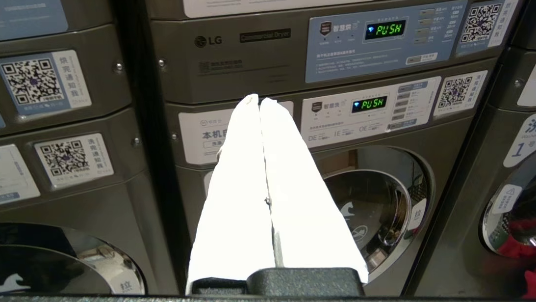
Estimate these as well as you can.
gripper opening for the QR sticker near x=30, y=75: 6.3 centimeters
measured depth of the QR sticker near x=30, y=75: 43.3 centimeters
